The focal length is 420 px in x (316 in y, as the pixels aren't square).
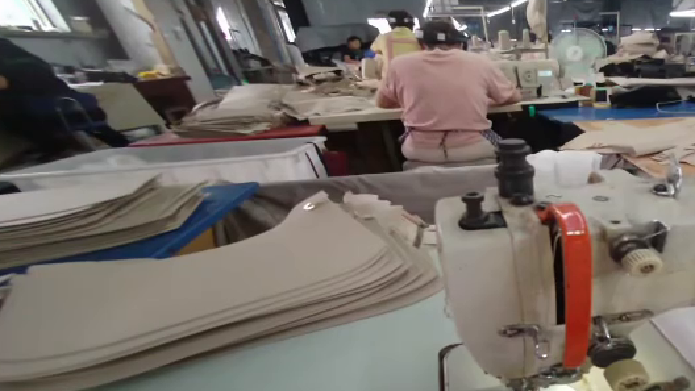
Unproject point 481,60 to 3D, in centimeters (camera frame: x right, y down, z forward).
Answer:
(46.7, -67.5, 157.3)

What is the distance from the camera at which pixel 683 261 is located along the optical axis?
5.85 inches

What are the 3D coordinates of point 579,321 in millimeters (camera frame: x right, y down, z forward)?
(79, 62, 136)

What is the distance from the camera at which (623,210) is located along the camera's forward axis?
162 mm

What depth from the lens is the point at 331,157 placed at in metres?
1.77

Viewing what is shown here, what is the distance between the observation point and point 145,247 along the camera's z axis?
728 millimetres

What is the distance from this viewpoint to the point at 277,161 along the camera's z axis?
1.39 meters

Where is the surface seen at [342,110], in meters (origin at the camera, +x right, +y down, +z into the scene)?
(-0.004, -0.462, 1.970)

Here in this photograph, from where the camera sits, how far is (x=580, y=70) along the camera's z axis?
6.873ft

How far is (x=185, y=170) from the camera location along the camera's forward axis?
1.42 m

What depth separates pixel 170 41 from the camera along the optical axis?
6.13 m

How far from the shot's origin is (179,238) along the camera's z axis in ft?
2.43
